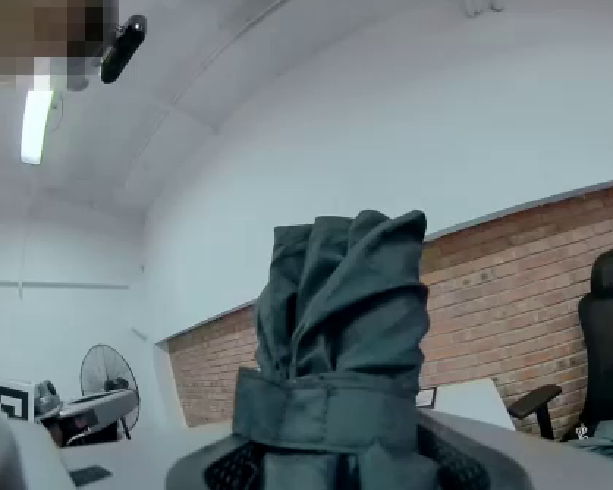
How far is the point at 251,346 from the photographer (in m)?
1.447

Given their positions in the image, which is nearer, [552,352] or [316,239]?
[316,239]

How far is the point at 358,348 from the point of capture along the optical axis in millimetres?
76

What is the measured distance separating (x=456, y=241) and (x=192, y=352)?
229.3 centimetres

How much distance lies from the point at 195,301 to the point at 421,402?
1691 mm

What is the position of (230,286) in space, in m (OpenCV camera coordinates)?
(-0.501, 0.260, 1.444)

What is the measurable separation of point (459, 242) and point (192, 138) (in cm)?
225.5

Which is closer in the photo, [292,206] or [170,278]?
[292,206]

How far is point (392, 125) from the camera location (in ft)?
3.383

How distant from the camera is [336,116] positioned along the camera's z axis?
1240 mm

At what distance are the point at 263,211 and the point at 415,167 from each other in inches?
34.79

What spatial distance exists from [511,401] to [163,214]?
10.410 feet

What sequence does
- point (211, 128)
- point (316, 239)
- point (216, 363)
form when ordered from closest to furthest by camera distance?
point (316, 239)
point (216, 363)
point (211, 128)

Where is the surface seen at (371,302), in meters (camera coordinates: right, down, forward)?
(0.026, 0.023, 0.084)

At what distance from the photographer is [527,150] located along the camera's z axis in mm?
652

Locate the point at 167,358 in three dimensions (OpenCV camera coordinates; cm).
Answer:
(-162.6, 118.3, 217.1)

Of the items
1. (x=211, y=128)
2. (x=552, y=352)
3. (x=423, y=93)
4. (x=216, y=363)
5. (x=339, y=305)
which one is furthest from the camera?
(x=211, y=128)

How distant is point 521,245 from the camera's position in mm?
689

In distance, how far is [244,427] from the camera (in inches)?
2.58

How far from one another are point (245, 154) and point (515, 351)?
1.978m

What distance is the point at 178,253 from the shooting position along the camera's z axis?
1.963 meters

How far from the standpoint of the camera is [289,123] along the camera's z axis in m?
1.444

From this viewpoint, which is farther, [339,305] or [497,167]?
[497,167]
